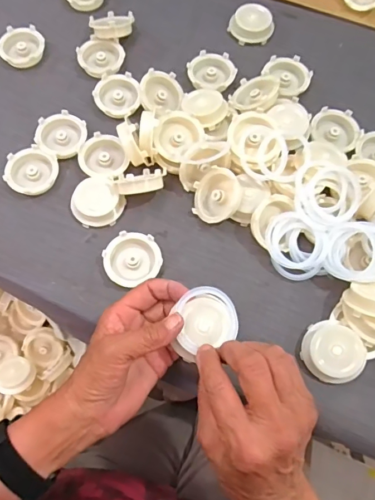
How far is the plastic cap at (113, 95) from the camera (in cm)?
50.8
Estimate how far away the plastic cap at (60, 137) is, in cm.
49.1
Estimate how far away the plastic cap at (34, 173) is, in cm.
47.5
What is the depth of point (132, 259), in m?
0.426
